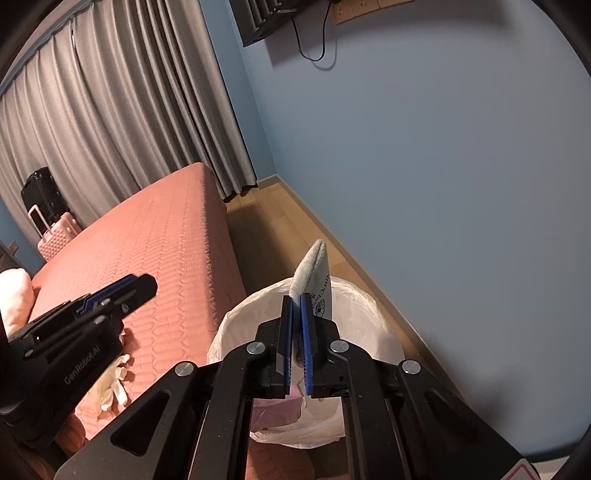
How far off is the point at 361,86 from whoever took this picture? Answer: 41.3cm
What's the distance to the point at 220,249 from the camera position? Answer: 61.6cm
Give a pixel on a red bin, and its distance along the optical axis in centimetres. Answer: Not found
Find the plastic-lined bin and give the pixel. Answer: 358,307
